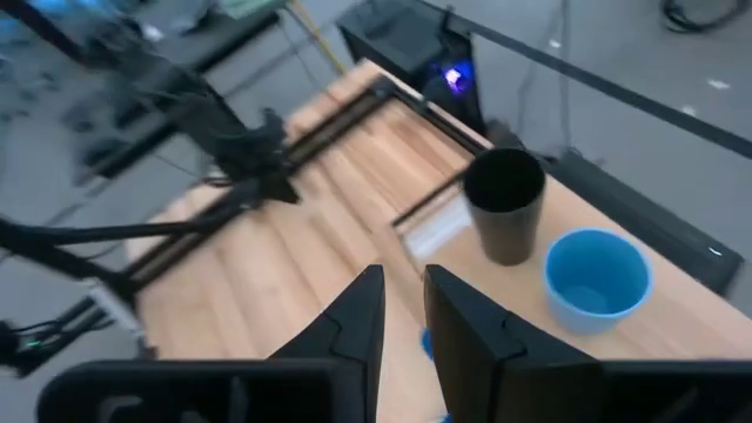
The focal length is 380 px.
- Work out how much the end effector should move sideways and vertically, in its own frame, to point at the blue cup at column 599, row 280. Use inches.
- right 8.4 inches, down 5.4 inches
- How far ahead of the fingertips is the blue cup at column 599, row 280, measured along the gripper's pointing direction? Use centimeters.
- 23.3 centimeters
